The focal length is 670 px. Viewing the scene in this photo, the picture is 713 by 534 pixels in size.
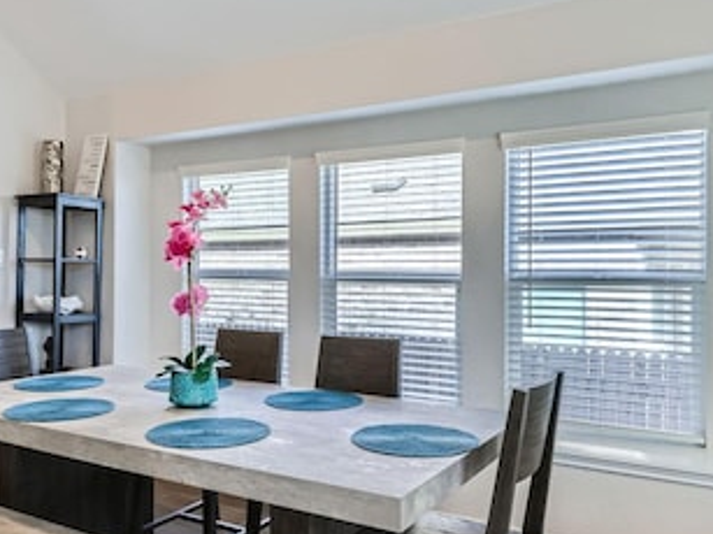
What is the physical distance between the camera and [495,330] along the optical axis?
11.5ft

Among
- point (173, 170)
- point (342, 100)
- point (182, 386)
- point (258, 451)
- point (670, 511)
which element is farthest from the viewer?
point (173, 170)

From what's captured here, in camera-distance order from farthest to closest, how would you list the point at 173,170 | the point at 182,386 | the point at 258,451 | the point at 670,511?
the point at 173,170, the point at 670,511, the point at 182,386, the point at 258,451

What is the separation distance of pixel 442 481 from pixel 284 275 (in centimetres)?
266

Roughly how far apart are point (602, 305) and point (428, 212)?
103 cm

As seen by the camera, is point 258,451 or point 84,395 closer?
point 258,451

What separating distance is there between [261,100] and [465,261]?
1.52 meters

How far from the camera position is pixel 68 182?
471cm

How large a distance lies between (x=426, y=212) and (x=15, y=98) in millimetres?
2891

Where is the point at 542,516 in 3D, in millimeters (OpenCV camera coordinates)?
(564, 764, 2074)

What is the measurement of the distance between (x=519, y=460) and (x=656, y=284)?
1710 millimetres

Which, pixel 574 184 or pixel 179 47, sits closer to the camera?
pixel 574 184

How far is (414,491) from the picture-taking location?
1.58 m

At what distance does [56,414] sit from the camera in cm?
226

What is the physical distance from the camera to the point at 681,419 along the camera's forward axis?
122 inches

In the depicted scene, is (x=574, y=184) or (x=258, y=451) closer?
(x=258, y=451)

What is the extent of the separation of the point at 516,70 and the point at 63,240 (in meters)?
3.29

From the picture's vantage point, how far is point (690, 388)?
307 cm

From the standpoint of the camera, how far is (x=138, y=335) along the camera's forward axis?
4742mm

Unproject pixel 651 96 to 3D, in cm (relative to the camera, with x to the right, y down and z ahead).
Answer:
(133, -78, 312)

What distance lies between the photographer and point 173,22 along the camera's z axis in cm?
384

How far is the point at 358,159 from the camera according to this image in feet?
12.8

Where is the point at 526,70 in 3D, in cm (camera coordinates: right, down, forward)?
(78, -91, 317)
